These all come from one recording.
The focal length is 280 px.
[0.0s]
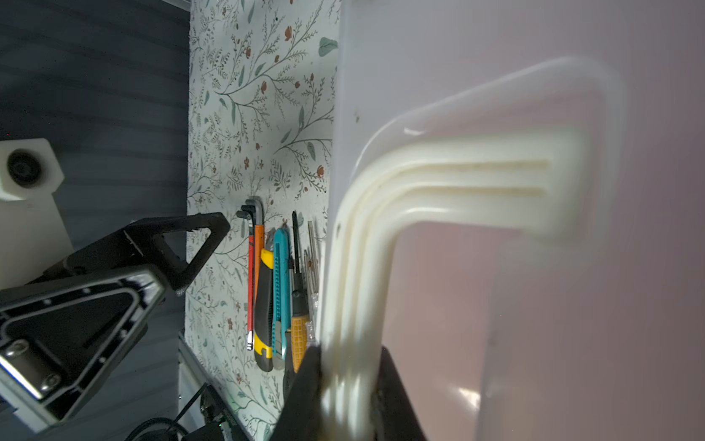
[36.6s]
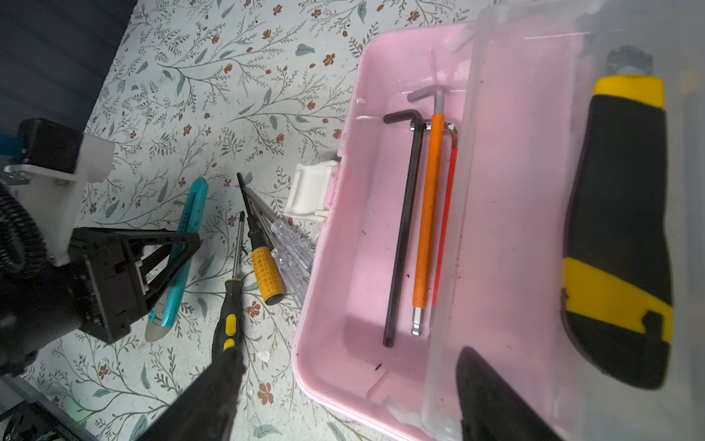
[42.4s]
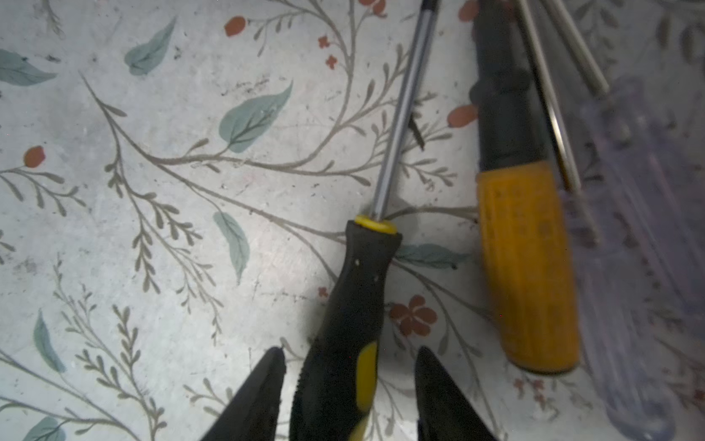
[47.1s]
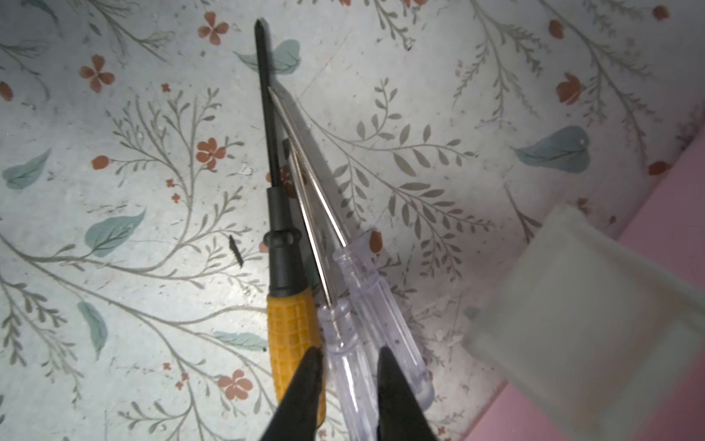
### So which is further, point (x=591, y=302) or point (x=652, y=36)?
point (x=652, y=36)

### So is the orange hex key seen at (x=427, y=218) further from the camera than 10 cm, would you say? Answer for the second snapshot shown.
Yes.

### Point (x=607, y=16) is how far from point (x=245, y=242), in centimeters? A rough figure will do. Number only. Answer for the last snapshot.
18

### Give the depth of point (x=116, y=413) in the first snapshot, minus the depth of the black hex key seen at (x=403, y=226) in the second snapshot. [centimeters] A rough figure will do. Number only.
38

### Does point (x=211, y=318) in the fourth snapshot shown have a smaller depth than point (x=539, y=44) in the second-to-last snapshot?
No.

